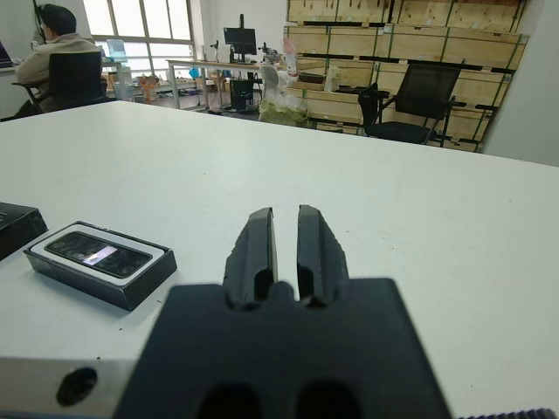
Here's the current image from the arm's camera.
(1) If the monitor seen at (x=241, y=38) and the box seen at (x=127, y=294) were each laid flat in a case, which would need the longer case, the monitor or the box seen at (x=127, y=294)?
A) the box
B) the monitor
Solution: B
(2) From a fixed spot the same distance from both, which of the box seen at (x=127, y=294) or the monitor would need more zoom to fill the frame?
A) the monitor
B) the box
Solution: B
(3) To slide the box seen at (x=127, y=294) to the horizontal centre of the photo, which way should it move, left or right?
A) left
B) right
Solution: B
